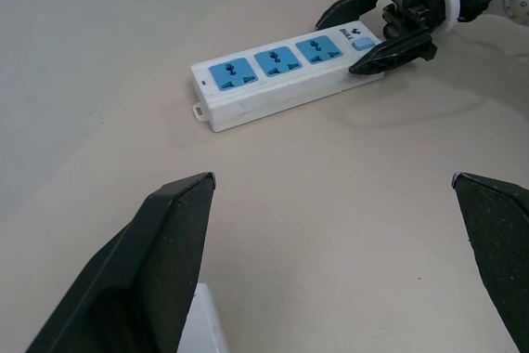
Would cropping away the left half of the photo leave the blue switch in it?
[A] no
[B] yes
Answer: [B] yes
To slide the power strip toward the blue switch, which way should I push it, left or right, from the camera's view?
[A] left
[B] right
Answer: [B] right
